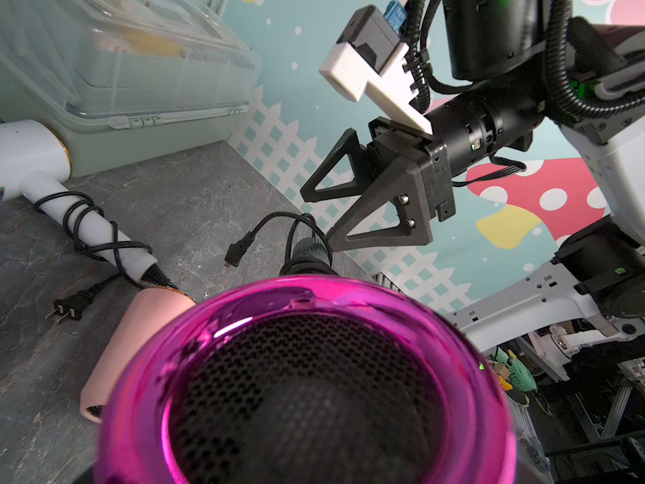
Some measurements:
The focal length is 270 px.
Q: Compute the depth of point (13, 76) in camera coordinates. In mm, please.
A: about 293 mm
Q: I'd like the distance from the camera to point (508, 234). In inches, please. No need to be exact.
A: about 26 in
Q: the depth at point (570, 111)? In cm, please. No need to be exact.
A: about 21 cm
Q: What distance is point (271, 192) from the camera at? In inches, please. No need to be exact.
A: about 27 in
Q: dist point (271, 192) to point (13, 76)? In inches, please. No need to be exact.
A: about 18 in
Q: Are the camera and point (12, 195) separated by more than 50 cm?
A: no
